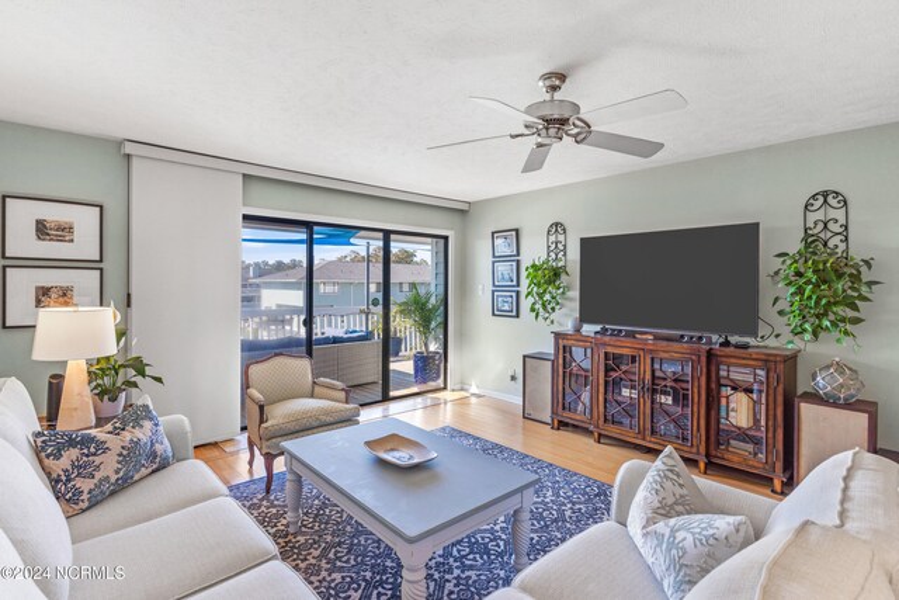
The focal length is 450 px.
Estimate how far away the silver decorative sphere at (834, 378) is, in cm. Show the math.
Edges: (811, 381), (863, 382)
True size ≈ 32.4 cm
Size in pixels = √((863 − 811)² + (382 − 381)²) = 52 px
Distance = focal length × true size / size in pixels = 450 × 32.4 / 52 = 280.4 cm
